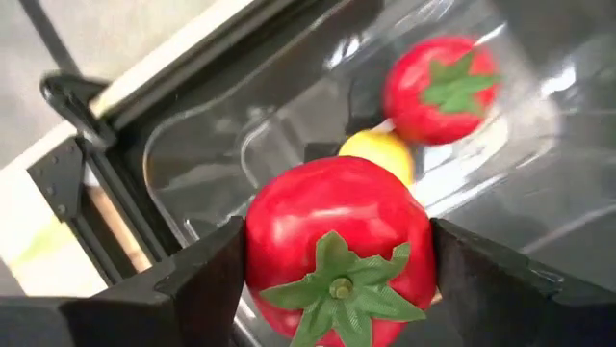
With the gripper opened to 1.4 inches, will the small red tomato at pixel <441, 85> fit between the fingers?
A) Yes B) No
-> B
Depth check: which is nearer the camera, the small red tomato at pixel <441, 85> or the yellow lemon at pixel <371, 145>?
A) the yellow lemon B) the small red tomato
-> B
